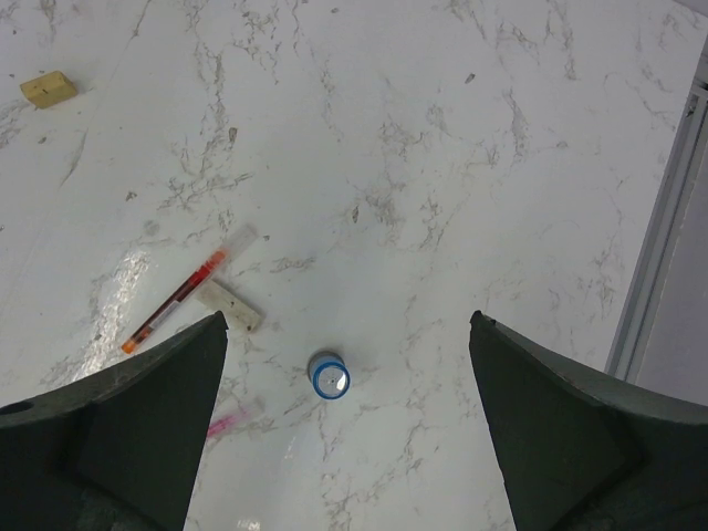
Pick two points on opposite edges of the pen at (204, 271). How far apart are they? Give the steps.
Physical size ≈ 14.3 cm
Opposite edges: (121, 348), (251, 229)
Size in pixels = √((251 - 121)² + (348 - 229)²) = 176 px
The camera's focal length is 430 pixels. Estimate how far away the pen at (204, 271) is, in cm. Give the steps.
Distance = focal length · physical size / size in pixels = 430 · 14.3 / 176 = 34.9 cm
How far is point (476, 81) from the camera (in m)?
0.41
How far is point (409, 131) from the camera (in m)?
0.40
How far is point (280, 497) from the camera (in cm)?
36.5
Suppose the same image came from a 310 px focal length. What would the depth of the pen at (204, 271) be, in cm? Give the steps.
Distance = focal length · physical size / size in pixels = 310 · 14.3 / 176 = 25.2 cm
